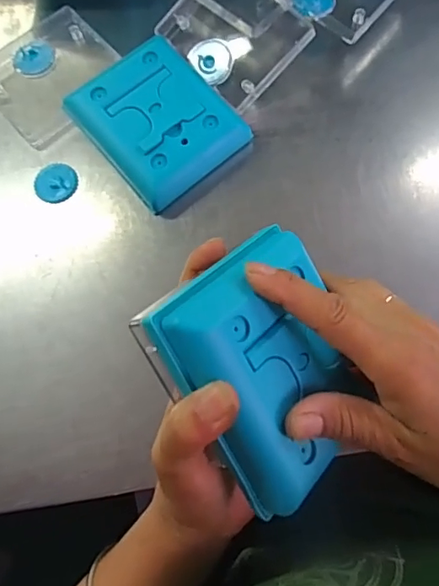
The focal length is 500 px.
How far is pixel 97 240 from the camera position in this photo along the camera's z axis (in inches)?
14.05

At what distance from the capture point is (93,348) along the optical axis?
1.122 ft

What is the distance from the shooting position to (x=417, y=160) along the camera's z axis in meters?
0.348

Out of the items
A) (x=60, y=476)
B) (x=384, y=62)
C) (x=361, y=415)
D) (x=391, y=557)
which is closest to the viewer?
(x=361, y=415)

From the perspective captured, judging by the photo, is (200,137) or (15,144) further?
(15,144)

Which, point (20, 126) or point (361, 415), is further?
point (20, 126)

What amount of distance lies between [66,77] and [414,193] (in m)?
0.289

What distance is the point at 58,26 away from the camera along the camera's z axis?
1.300 feet

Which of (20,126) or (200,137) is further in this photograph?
(20,126)

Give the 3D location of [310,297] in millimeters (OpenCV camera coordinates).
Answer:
(42, 1, 231)

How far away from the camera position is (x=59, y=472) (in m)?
0.331

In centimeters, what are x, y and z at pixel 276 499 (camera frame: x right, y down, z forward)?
(2.8, 9.4, 25.0)

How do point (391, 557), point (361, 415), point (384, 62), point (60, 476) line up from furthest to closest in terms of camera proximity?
point (384, 62) > point (60, 476) > point (391, 557) > point (361, 415)

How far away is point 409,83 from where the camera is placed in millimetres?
366

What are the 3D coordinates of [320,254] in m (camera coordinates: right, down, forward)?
(0.070, -0.028, 0.341)

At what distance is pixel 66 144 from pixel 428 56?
295 millimetres

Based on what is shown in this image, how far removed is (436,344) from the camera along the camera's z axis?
0.782 feet

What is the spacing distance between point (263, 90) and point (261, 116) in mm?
20

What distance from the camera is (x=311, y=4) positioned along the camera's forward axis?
0.354 m

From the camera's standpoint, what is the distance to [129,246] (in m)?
0.352

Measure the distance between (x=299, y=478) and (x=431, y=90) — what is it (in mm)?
296

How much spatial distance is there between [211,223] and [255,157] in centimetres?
6.3

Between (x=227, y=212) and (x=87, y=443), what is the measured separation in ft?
0.564
